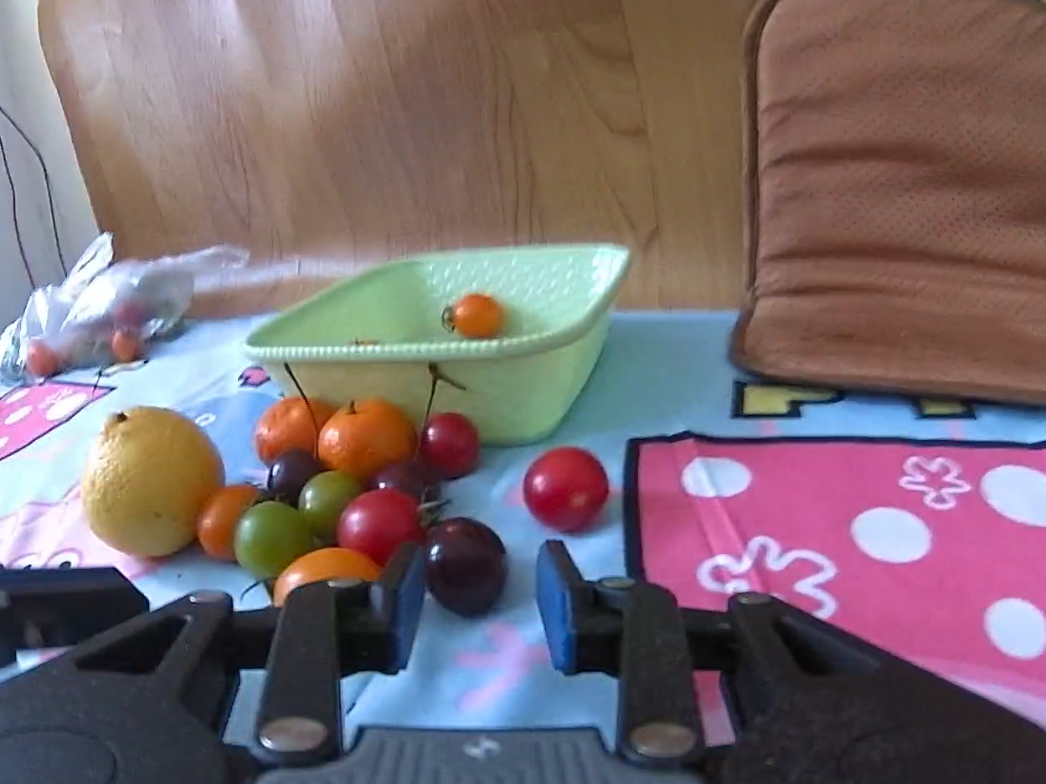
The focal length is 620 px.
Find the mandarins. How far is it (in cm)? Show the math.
Location: (368, 436)
Opposite edges: (323, 463), (407, 415)
Span in pixels = √((407 − 323)² + (463 − 415)²) = 97 px
Actual span ≈ 3.1 cm
Distance from the camera = focal length × actual span / span in pixels = 620 × 3.1 / 97 = 19.8 cm
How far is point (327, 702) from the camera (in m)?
0.062
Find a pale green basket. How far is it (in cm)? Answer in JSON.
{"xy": [542, 391], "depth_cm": 20.1}
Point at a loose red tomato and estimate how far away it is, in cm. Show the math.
Location: (564, 489)
Opposite edges: (547, 527), (586, 449)
Span in pixels = √((586 − 547)² + (527 − 449)²) = 87 px
Actual span ≈ 2.4 cm
Distance from the camera = focal length × actual span / span in pixels = 620 × 2.4 / 87 = 17.1 cm
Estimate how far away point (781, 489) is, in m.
0.167
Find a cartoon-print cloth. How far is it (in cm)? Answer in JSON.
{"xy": [868, 506], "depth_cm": 15.0}
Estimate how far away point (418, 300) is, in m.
0.329
